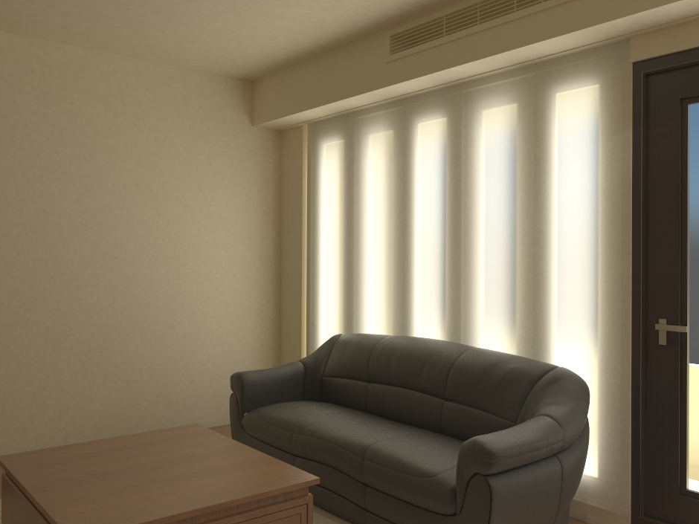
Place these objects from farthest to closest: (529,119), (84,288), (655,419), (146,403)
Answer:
(146,403) > (84,288) > (529,119) > (655,419)

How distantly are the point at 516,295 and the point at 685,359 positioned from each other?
3.28 ft

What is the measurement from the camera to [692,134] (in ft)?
10.7

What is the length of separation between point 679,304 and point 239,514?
90.8 inches

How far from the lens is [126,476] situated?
114 inches

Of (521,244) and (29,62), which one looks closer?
(521,244)

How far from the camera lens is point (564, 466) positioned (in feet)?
10.5

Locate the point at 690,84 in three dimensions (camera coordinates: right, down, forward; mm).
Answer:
(1665, -868, 3234)

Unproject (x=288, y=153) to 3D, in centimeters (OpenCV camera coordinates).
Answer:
(-54, -97, 590)

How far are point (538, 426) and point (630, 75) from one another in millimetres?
1865

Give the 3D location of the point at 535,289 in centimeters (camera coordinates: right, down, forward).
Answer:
(109, 16, 387)

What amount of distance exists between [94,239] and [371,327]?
2.19 meters

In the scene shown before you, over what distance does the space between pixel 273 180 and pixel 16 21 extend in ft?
7.83

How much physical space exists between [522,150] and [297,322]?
8.71ft

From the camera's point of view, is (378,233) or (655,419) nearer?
(655,419)

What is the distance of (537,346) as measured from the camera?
3.86 metres

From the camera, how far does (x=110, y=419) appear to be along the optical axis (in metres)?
5.04

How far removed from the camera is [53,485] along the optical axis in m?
2.75

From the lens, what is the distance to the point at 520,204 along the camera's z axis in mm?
3953

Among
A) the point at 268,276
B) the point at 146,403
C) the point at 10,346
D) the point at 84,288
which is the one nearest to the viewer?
the point at 10,346

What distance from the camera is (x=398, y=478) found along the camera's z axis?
3255 millimetres

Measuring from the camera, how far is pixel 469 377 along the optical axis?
373 centimetres
